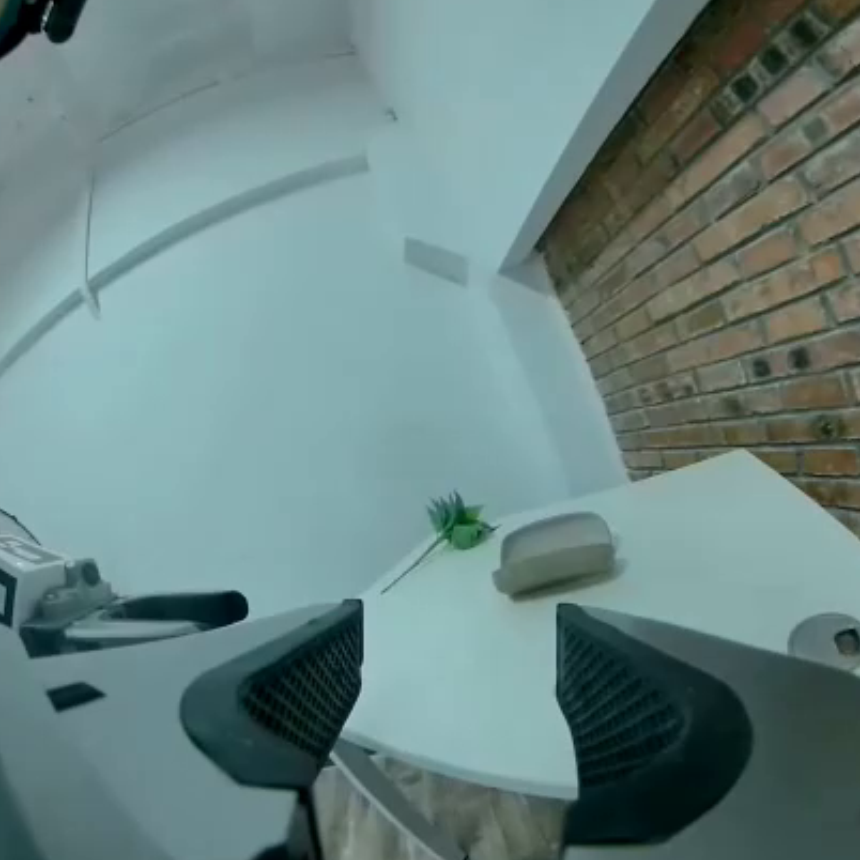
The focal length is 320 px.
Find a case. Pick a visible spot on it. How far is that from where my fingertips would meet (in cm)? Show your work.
Where the fingertips would meet: pixel (427, 595), depth ~ 10.7 cm
Case: pixel (553, 550), depth ~ 38.5 cm
Ahead = object depth - fingertip depth = 38.5 - 10.7 = 27.8 cm
Right of the fingertips ~ 14.0 cm
Down from the fingertips ~ 8.2 cm
Total distance = sqrt(ahead**2 + right**2 + down**2) = sqrt(27.8**2 + 14.0**2 + 8.2**2) = 32.2 cm
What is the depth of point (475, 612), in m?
0.421
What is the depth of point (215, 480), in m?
0.894
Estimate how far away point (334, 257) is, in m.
0.985
